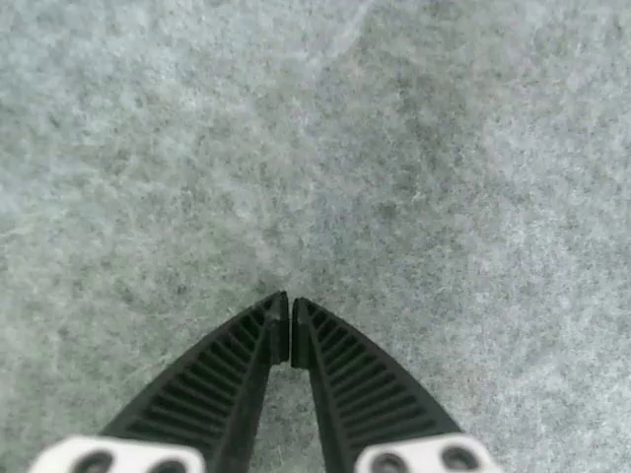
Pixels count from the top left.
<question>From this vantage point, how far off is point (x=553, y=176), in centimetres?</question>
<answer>approx. 15.4 cm</answer>
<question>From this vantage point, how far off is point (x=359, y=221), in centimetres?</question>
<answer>approx. 13.7 cm</answer>
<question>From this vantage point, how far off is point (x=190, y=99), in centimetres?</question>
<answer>approx. 12.6 cm</answer>
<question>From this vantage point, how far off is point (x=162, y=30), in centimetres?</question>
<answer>approx. 12.5 cm</answer>
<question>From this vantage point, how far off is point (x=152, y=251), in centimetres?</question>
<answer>approx. 12.3 cm</answer>
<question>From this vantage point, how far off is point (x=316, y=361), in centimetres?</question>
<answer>approx. 9.8 cm</answer>
